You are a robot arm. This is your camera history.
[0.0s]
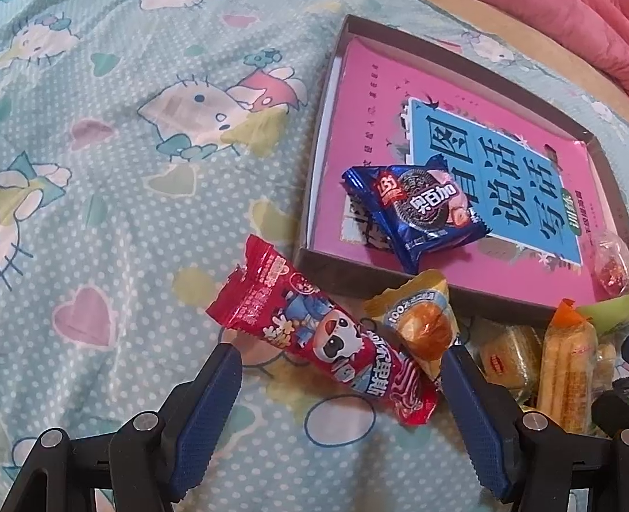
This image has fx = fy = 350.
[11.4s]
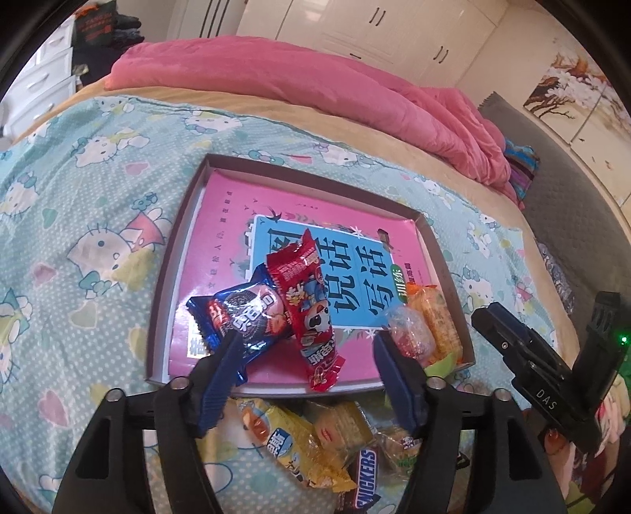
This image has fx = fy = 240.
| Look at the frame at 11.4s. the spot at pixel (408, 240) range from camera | 317 mm |
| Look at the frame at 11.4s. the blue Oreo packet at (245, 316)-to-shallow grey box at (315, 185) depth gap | 122 mm |
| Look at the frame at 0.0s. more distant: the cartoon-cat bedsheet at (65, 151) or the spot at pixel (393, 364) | the cartoon-cat bedsheet at (65, 151) |
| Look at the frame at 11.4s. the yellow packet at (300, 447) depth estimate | 133 mm |
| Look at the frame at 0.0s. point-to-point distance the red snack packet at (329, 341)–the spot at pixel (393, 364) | 32 mm |
